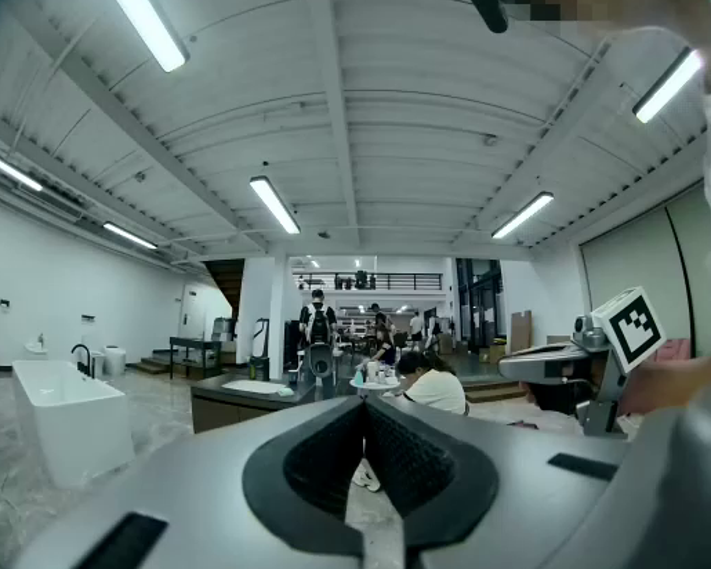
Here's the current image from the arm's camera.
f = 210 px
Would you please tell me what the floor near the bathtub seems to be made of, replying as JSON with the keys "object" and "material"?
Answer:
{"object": "floor", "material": "polished stone or marble-look tile"}
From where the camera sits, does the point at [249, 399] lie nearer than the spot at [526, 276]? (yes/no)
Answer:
yes
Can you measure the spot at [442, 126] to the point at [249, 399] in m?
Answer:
2.50 metres
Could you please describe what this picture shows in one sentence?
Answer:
A wide-angle view over a gripper shows a large white indoor space with long ceiling lights, a white bathtub on the left, a dark counter, and several people in the middle and background.
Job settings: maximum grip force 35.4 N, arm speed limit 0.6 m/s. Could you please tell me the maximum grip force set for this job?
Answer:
35.4 N
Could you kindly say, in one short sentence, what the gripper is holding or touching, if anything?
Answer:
The gripper does not appear to be holding anything.
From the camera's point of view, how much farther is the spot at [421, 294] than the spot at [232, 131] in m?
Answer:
3.81 metres
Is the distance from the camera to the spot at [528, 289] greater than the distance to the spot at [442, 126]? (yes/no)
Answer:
yes
